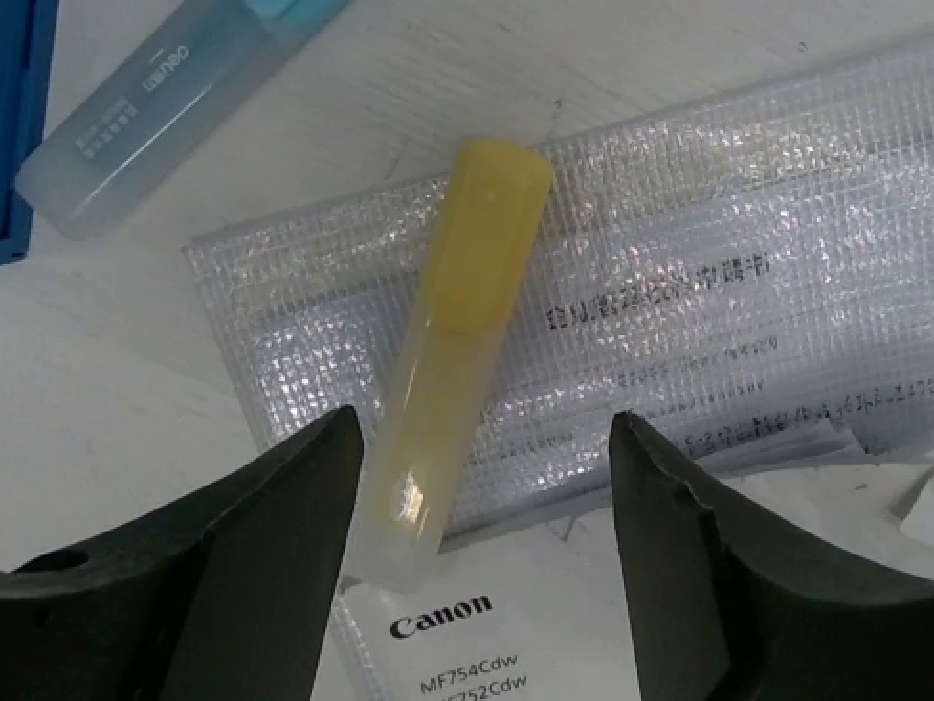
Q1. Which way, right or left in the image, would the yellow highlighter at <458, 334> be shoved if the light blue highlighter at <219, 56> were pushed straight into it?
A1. right

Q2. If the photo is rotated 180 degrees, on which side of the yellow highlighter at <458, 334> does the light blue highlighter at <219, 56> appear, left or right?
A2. right

